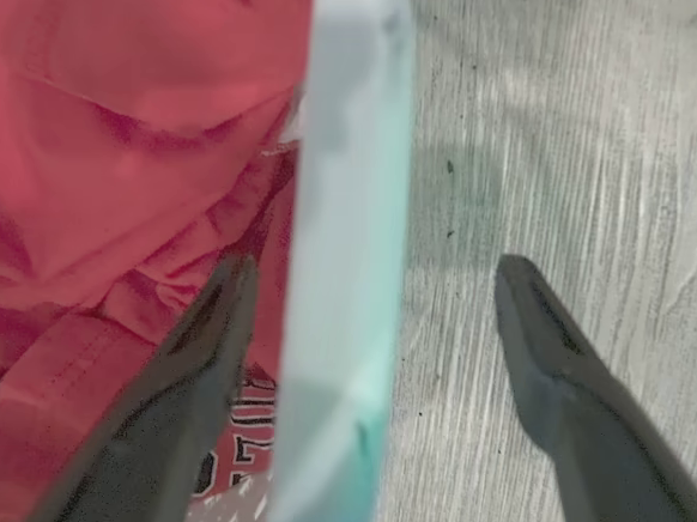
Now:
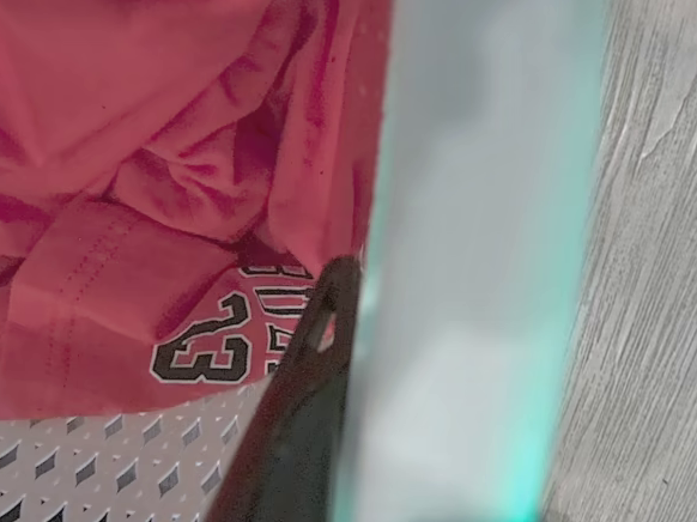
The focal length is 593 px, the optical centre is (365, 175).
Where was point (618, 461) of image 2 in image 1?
out of view
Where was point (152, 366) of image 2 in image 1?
out of view
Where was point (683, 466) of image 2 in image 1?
out of view
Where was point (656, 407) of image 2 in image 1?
out of view
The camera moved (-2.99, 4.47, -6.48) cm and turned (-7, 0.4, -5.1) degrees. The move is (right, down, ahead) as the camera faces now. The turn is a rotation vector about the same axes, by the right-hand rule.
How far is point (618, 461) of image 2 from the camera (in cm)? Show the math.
In image 1: out of view, so can't triangulate
Depth by eye ≈ 34.6 cm
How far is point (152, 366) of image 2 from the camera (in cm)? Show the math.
In image 1: out of view, so can't triangulate
Depth by eye ≈ 20.1 cm
